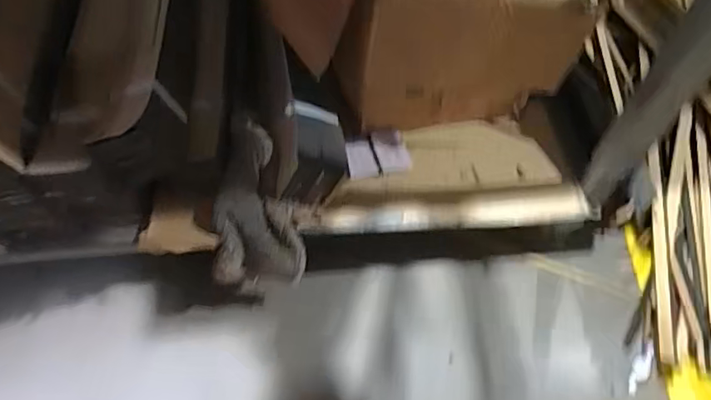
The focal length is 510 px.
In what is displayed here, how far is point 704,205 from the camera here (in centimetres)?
85.3

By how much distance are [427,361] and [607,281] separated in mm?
343

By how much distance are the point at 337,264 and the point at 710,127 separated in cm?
70.3

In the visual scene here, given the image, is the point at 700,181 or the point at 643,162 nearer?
the point at 643,162

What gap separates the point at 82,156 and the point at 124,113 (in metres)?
0.071

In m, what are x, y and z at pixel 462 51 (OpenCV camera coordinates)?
(0.142, -0.198, 0.681)

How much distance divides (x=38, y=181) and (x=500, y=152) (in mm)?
677

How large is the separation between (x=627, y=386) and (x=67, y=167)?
2.794 ft

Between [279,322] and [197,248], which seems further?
[279,322]

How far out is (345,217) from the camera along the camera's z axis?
0.776 meters

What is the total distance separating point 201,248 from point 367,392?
14.04 inches

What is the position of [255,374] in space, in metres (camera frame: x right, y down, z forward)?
(-0.165, 0.286, 0.839)

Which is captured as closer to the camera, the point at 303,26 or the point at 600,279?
the point at 303,26

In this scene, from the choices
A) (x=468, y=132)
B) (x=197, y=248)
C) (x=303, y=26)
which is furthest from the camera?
(x=468, y=132)

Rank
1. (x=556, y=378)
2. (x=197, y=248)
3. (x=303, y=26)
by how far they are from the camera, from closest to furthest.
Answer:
1. (x=303, y=26)
2. (x=197, y=248)
3. (x=556, y=378)

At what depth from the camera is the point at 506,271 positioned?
0.885 meters

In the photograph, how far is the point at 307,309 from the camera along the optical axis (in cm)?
88.6

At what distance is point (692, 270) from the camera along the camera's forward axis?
2.629ft

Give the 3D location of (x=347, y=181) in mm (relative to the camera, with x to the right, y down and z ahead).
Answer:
(-13, -30, 816)

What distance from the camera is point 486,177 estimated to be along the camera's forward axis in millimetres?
834

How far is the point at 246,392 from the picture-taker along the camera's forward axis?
2.708 feet

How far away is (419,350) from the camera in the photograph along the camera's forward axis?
860mm

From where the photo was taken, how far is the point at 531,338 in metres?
0.841
